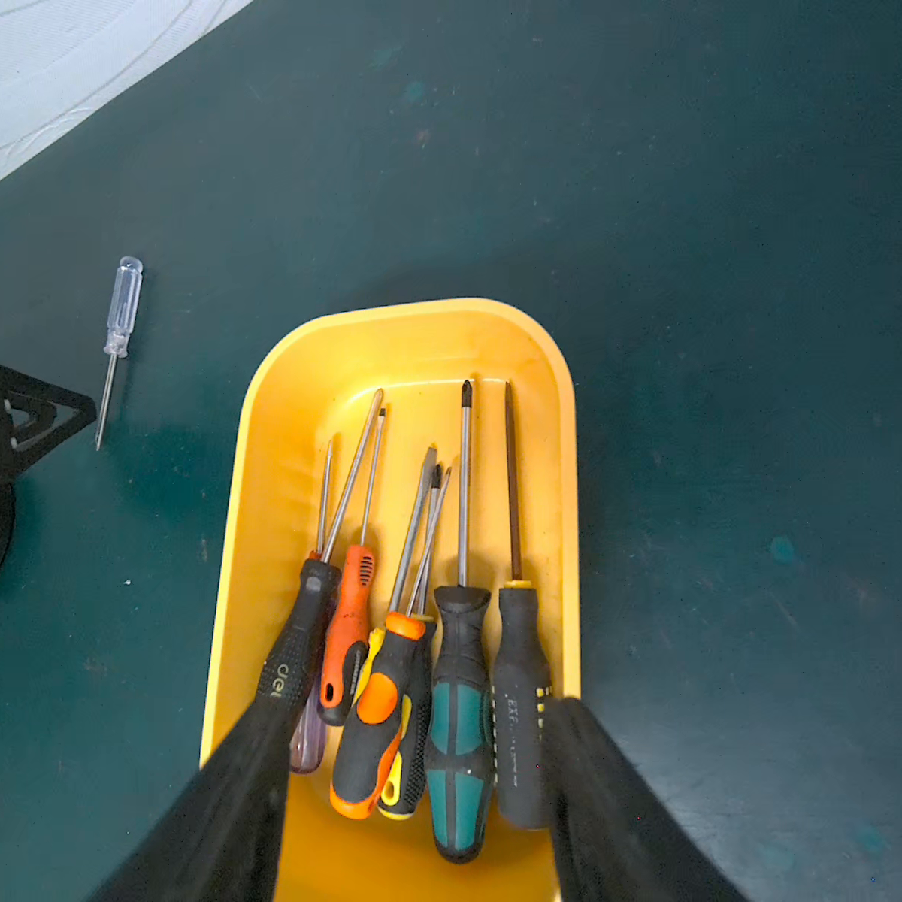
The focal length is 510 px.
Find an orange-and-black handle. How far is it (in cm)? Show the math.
Position in the image: (381, 712)
Endpoints: (352, 706), (406, 727)
Span in pixels = sqrt((406 - 352)^2 + (727 - 706)^2) = 58 px
True span ≈ 2.6 cm
Distance = focal length * true span / span in pixels = 510 * 2.6 / 58 = 22.9 cm
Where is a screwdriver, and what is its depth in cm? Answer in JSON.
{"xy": [456, 753], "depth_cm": 22.6}
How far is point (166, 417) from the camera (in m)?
0.380
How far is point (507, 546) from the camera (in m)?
0.269
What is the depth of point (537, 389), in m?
0.264
